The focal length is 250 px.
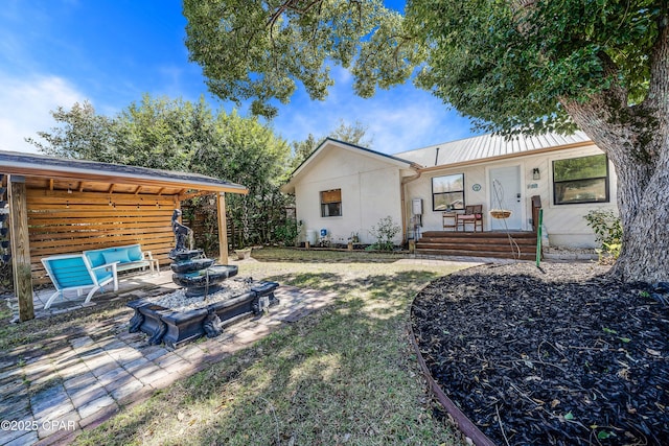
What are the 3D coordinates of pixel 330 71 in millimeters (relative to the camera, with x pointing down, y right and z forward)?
(-5563, -134, 8992)

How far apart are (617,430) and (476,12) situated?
18.5ft

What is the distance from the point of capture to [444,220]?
31.2ft

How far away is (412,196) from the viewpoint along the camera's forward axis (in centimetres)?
1026

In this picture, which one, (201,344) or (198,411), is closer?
(198,411)

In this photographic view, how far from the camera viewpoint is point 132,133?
891 cm

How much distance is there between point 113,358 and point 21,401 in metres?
0.65

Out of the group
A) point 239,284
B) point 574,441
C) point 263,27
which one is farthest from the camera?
point 263,27

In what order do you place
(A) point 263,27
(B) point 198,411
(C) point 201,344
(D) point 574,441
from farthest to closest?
(A) point 263,27 → (C) point 201,344 → (B) point 198,411 → (D) point 574,441

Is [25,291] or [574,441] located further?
[25,291]

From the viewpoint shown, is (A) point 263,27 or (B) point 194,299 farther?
(A) point 263,27

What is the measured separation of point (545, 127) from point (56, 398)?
27.3 ft

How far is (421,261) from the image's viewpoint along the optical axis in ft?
23.7

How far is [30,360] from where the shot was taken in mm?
2703

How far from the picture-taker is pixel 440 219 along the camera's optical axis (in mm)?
9602

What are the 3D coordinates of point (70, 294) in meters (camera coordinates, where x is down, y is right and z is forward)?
(1.52, -5.63, 5.23)

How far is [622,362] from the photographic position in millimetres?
1941

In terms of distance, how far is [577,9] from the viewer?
3072mm

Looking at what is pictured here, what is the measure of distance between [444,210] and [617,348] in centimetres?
781

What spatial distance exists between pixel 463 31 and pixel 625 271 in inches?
176

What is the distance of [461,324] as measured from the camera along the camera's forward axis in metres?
2.93

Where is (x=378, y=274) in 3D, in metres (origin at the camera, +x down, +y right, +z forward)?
(1.24, 1.08, 5.93)

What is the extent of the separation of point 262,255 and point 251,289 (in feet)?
20.6
